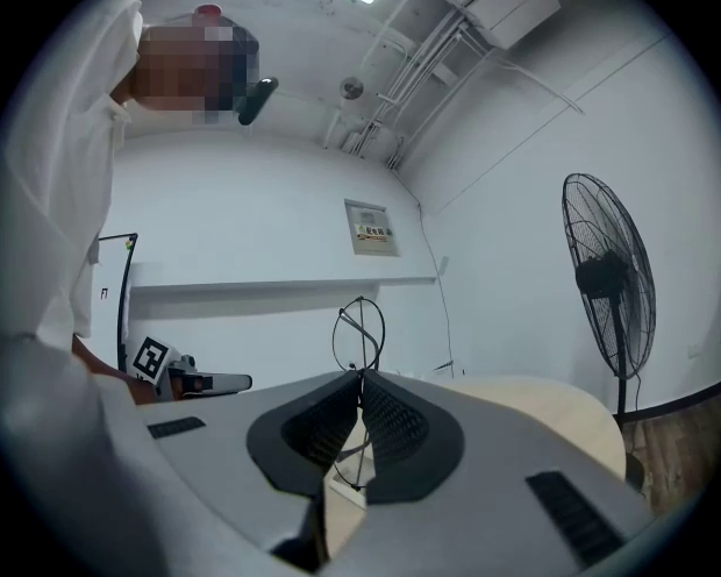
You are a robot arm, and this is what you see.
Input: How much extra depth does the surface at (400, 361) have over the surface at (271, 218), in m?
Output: 0.2
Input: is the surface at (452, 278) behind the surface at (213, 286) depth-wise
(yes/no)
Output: yes
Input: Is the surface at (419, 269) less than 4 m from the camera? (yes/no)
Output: yes
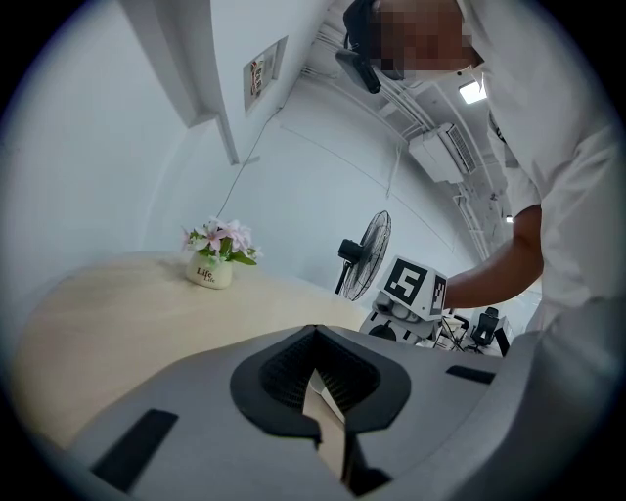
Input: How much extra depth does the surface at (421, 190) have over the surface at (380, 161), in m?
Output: 0.3
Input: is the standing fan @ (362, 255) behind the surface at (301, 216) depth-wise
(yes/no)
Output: no
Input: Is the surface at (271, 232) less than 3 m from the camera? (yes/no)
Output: yes
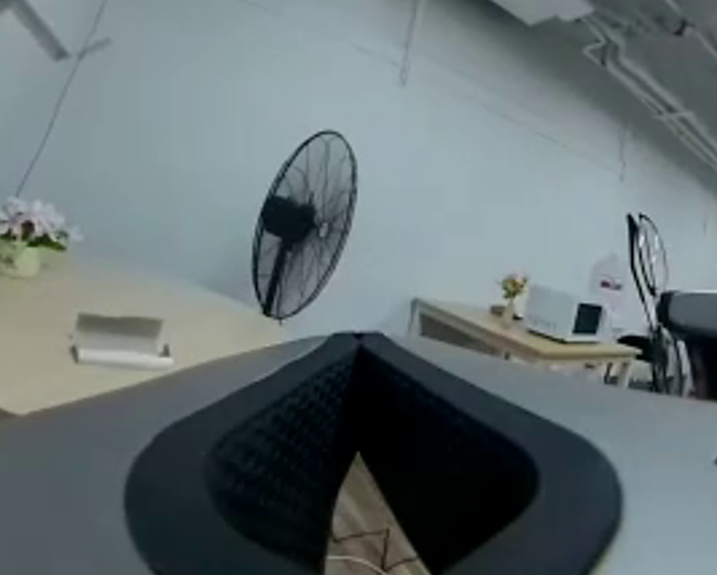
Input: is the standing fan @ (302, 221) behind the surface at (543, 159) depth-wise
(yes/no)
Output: no
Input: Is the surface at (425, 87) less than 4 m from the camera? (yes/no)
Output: yes
